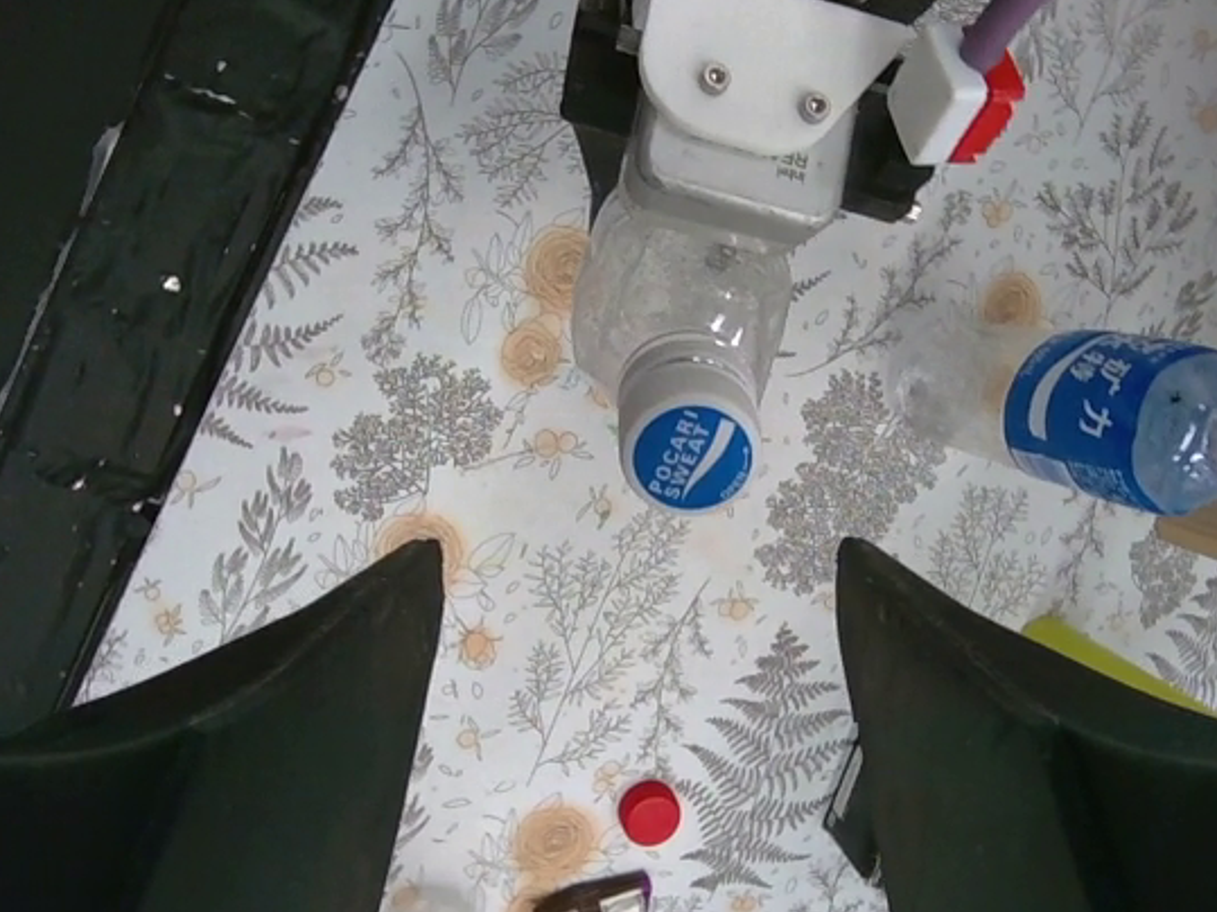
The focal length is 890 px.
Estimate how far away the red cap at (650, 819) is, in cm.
46.6
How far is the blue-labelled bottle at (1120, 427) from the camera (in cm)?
32.5
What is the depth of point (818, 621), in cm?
47.4
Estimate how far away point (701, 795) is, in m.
0.475
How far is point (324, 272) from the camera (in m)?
0.375
